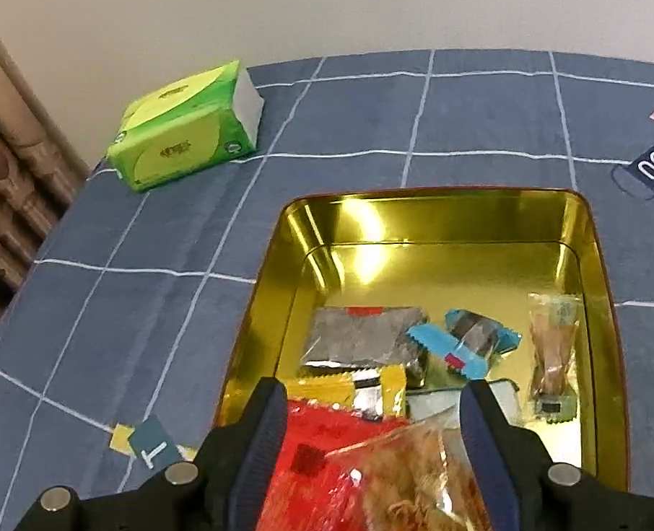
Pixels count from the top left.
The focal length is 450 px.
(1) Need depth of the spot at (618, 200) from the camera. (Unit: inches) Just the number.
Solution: 10.1
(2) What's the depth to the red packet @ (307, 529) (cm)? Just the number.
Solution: 15.8
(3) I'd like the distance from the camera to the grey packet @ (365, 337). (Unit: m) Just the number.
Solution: 0.222
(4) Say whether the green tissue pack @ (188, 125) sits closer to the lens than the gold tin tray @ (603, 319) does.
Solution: nope
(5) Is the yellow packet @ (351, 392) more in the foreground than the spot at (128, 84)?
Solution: yep
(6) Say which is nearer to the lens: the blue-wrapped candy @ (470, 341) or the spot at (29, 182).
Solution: blue-wrapped candy @ (470, 341)
